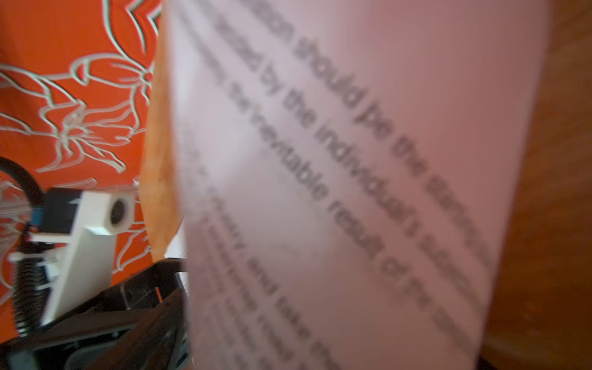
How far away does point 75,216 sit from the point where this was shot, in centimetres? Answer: 15.2 cm
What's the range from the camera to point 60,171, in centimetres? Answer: 56.1 cm
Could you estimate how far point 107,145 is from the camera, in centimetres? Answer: 54.1 cm
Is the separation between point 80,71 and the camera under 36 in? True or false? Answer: true
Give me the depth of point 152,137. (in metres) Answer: 0.452 m
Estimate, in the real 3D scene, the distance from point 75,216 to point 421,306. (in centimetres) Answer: 21.9 cm
